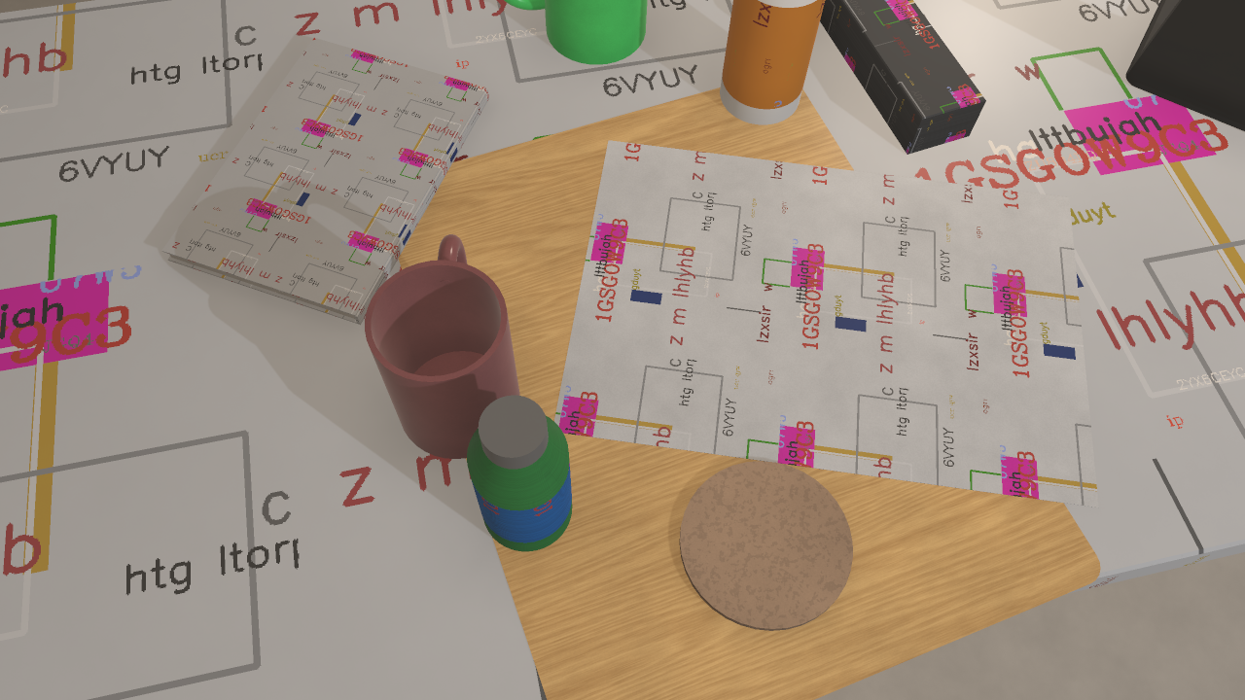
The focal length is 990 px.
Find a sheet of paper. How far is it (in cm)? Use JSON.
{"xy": [833, 323], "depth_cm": 58.5}
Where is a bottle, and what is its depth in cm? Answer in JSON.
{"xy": [520, 473], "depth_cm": 44.2}
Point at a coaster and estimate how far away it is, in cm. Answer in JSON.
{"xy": [765, 545], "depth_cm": 51.5}
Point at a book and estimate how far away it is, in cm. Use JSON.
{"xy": [330, 180], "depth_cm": 61.6}
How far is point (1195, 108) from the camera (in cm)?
66.9
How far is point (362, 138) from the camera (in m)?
0.632
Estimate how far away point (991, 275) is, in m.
0.604
